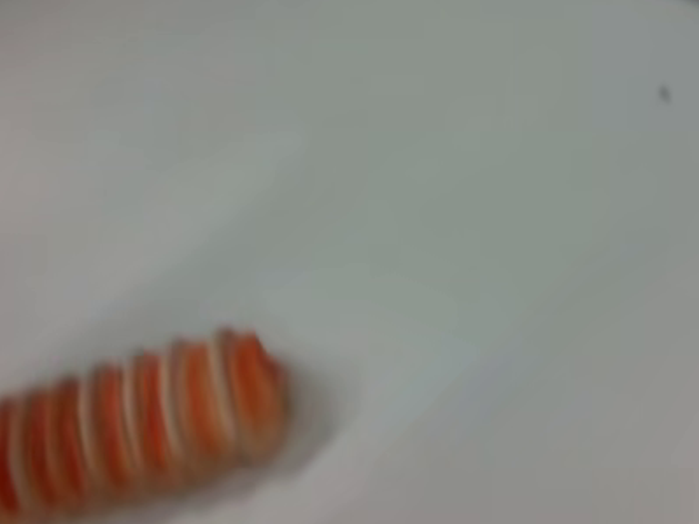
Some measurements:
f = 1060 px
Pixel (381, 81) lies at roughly 21.8 inches from the camera.
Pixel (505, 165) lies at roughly 19.1 inches from the camera.
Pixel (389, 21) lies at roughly 23.0 inches from the camera.
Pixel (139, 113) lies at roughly 24.1 inches from the camera.
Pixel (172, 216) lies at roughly 21.5 inches from the camera.
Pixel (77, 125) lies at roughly 24.6 inches from the camera.
